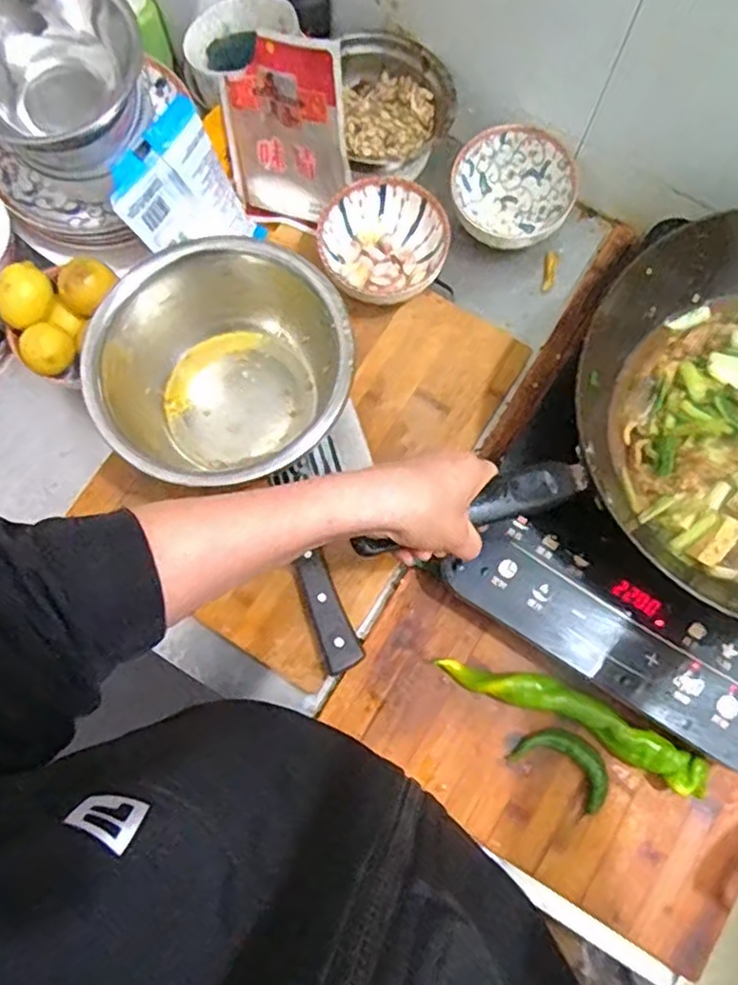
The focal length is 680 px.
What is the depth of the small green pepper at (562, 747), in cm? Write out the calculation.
Endpoints: (516, 740), (605, 802)
Real size ~ 9.0 cm
Size in pixels = sqrt((605 - 516)**2 + (802 - 740)**2) = 108 px
Distance = focal length * real size / size in pixels = 680 * 9.0 / 108 = 56.7 cm
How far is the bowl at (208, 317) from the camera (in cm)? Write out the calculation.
Endpoints: (80, 361), (354, 361)
Real size ~ 23.8 cm
Size in pixels = 354 - 80 = 274 px
Distance = focal length * real size / size in pixels = 680 * 23.8 / 274 = 59.1 cm
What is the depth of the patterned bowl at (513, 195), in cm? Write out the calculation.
Endpoints: (449, 187), (577, 187)
Real size ~ 12.6 cm
Size in pixels = 577 - 449 = 128 px
Distance = focal length * real size / size in pixels = 680 * 12.6 / 128 = 66.9 cm
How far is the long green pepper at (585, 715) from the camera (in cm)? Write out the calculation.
Endpoints: (441, 659), (706, 792)
Real size ~ 24.6 cm
Size in pixels = sqrt((706 - 441)**2 + (792 - 659)**2) = 297 px
Distance = focal length * real size / size in pixels = 680 * 24.6 / 297 = 56.3 cm
